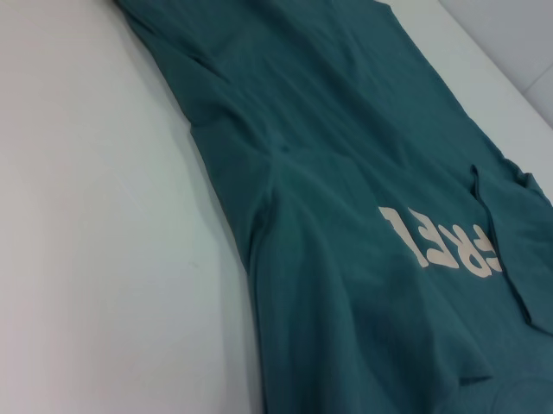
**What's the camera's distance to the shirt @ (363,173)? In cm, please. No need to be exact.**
40 centimetres

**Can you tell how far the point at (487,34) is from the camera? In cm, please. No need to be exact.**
104 centimetres

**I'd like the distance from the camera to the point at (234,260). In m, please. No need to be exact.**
0.27 metres

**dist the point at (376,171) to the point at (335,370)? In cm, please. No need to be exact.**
21 centimetres

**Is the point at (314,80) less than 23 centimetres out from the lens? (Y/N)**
N

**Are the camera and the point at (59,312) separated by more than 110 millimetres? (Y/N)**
Y

